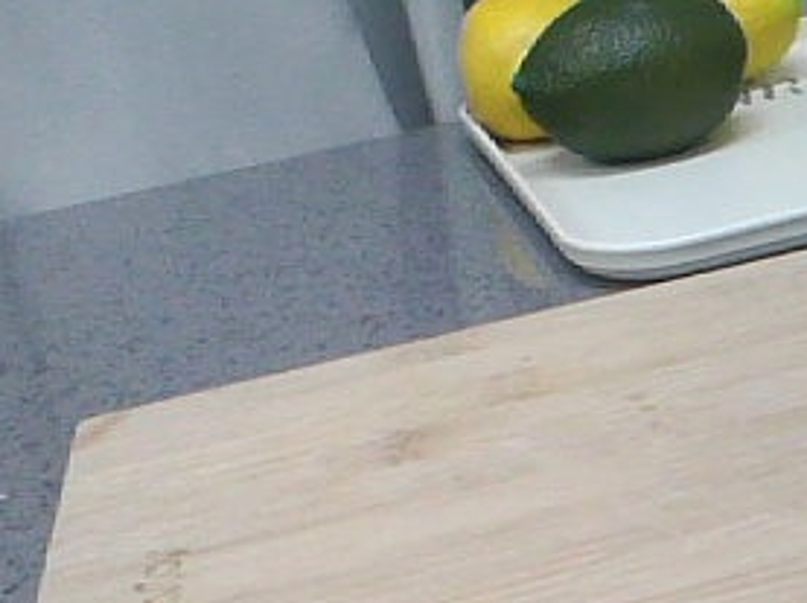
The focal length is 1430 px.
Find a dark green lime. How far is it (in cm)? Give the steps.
Pixel: (627, 77)
Endpoints: (573, 7), (703, 136)
Size in pixels = √((703 - 573)² + (136 - 7)²) = 183 px
Actual size ≈ 6.7 cm
Depth = focal length × actual size / size in pixels = 1430 × 6.7 / 183 = 52.4 cm
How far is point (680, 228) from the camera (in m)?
0.464
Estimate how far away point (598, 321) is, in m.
0.369
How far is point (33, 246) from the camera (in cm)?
60.6
